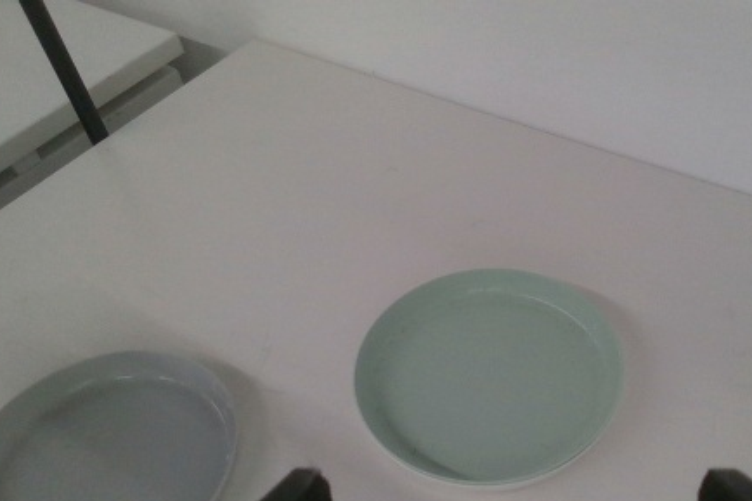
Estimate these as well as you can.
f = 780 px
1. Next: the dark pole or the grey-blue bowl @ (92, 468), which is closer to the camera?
That would be the grey-blue bowl.
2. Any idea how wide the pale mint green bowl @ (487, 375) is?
That'd be about 183 mm.
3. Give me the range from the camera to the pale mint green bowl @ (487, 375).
It's 550 mm away.
